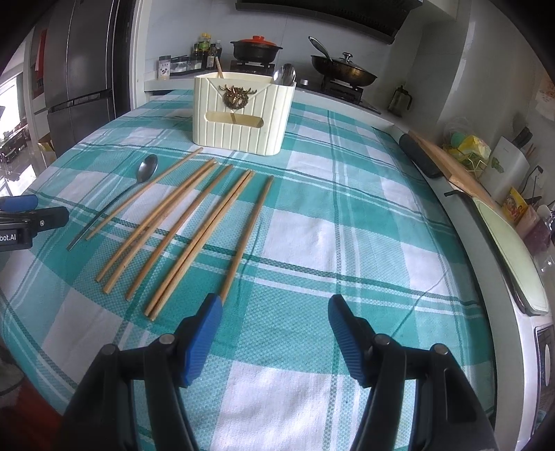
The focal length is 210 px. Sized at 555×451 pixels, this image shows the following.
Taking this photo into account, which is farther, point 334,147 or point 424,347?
point 334,147

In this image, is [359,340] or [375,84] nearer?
[359,340]

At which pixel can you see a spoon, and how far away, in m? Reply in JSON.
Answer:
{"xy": [139, 177], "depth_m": 0.249}

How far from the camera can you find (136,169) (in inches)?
10.55

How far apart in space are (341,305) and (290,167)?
275 millimetres

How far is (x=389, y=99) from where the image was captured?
3.133ft

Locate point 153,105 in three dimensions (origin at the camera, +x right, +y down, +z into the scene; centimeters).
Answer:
(-38.6, -42.8, 50.0)

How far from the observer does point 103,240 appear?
0.179m

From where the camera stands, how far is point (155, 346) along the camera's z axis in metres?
0.067

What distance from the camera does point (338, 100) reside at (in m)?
0.637

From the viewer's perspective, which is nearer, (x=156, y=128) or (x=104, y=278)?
(x=104, y=278)

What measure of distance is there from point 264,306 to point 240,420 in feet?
0.317

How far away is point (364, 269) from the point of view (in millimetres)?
217

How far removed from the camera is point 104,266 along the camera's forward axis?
0.157 meters

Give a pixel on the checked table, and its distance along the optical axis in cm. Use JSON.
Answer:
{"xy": [347, 226], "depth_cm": 26.0}

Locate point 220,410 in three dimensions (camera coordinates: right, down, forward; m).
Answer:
(-0.037, 0.117, 0.109)

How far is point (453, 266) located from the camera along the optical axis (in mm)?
250

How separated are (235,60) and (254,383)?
1.137 m

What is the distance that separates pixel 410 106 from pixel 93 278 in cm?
137.7

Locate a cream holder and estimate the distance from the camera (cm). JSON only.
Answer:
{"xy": [243, 118], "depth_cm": 29.3}
